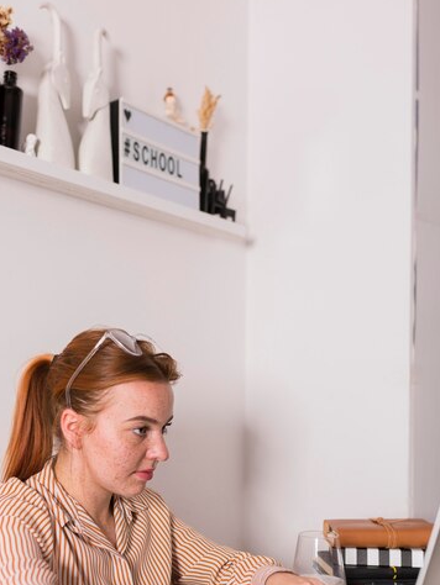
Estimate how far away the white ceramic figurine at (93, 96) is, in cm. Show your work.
Endpoints: (96, 31), (96, 178)
Real size ≈ 37.9 cm
Size in pixels = 178 - 31 = 147 px
Focal length ≈ 790 px
Distance from the camera = focal length × real size / size in pixels = 790 × 37.9 / 147 = 203.7 cm
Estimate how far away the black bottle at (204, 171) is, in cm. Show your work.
Endpoints: (204, 130), (204, 211)
Real size ≈ 24.9 cm
Size in pixels = 211 - 130 = 81 px
Distance from the camera = focal length × real size / size in pixels = 790 × 24.9 / 81 = 242.9 cm
